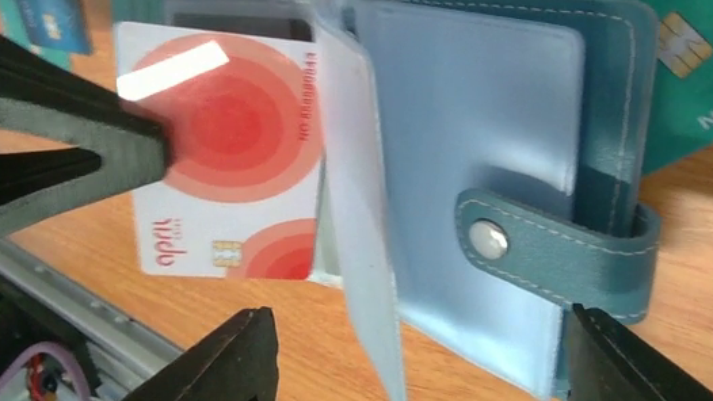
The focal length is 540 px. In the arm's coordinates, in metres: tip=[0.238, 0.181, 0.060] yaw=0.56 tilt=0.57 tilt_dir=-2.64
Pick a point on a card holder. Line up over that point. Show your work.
Card holder: at (576, 236)
Spot straight below the gripper: (489, 260)
Offset right in the image ≈ 0.019 m
Offset up in the image ≈ 0.013 m
Image right, in the arm's axes = (cos(yaw), sin(yaw)) = (cos(0.56), sin(0.56)) = (0.847, 0.531)
Image up, in the arm's axes = (-sin(yaw), cos(yaw)) = (-0.531, 0.847)
Move = offset right × image right + offset up × image up = 0.019 × (0.847, 0.531) + 0.013 × (-0.531, 0.847) = (0.009, 0.021) m
New position = tip + move = (0.238, 0.181) + (0.009, 0.021) = (0.247, 0.202) m
Distance to move = √(0.009² + 0.021²) = 0.023 m
Lined up before the move (within 0.02 m)? 0.023 ≥ 0.02, so no
